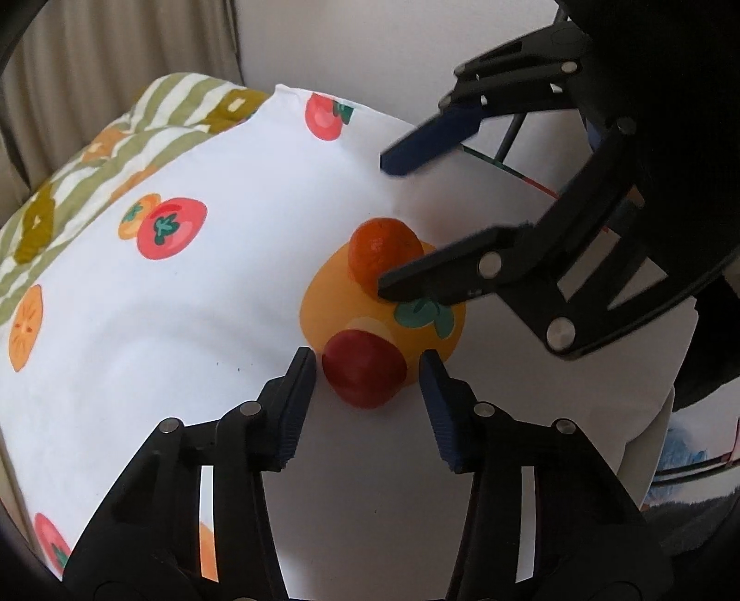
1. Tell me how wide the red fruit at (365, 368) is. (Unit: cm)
3.4
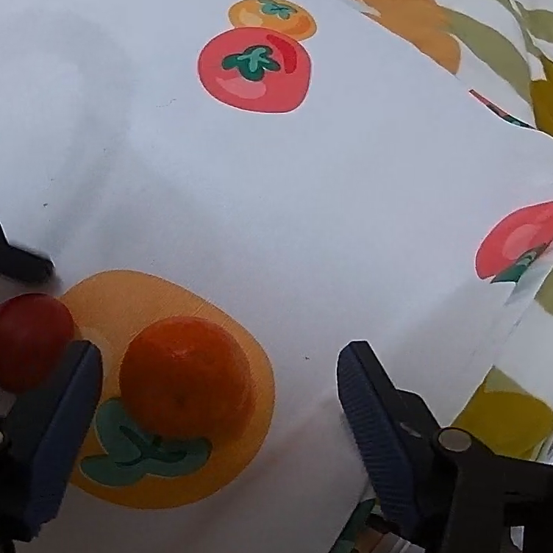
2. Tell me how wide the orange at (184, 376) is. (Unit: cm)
4.1
